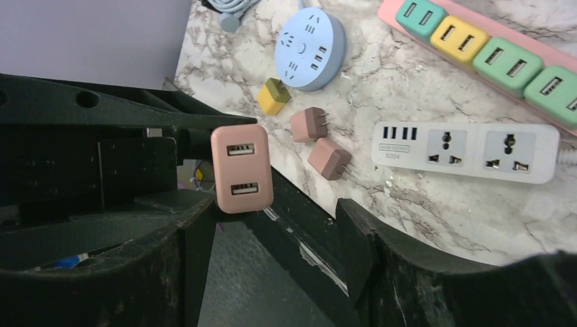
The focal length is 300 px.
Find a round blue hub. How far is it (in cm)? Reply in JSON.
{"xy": [309, 41], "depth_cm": 39.6}
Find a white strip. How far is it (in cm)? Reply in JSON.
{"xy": [469, 150], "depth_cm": 26.6}
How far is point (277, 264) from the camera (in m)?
0.48
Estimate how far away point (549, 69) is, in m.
0.20
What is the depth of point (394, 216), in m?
0.35
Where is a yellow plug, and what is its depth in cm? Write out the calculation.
Location: (273, 95)
Endpoints: (262, 88), (283, 106)
Span in pixels = sqrt((283 - 262)^2 + (106 - 88)^2) = 28 px
Physical span ≈ 4.5 cm
Depth = focal length * physical span / span in pixels = 300 * 4.5 / 28 = 48.2 cm
